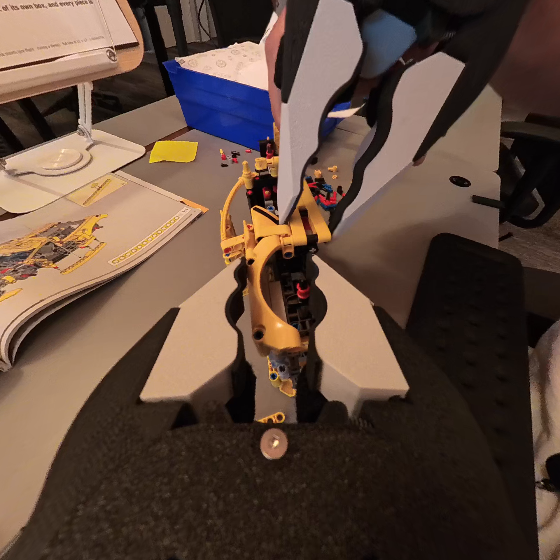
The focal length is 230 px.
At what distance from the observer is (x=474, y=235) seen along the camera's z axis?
0.332 m

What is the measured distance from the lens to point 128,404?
60 mm

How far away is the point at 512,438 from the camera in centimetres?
17.1

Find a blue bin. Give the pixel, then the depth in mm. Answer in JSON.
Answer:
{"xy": [224, 103], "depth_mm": 410}

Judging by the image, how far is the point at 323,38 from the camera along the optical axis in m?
0.102

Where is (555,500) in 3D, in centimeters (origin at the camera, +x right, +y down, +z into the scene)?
(18.5, 14.8, 15.8)

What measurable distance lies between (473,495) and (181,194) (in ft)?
1.334

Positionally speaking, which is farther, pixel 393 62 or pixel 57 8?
pixel 57 8

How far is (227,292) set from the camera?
0.101 meters

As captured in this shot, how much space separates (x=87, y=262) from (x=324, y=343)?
29.9cm

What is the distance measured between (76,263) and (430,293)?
0.386 meters

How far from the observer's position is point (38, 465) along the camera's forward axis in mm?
168

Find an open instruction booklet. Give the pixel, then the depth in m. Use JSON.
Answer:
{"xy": [91, 242], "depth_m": 0.290}

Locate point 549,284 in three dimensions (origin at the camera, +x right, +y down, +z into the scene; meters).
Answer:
(0.348, 0.006, 0.304)

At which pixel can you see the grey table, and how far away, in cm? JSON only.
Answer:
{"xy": [91, 363], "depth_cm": 21.1}

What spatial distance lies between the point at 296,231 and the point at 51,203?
39.1cm

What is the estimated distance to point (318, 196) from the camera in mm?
368

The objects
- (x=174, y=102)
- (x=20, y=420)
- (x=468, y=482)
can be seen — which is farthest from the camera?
(x=174, y=102)

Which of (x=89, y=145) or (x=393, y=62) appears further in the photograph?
(x=89, y=145)

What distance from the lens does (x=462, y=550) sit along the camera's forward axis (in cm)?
3.7

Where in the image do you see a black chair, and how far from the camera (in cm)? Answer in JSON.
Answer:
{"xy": [466, 318], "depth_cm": 23.0}

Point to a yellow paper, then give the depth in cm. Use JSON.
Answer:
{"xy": [174, 151], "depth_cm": 43.4}
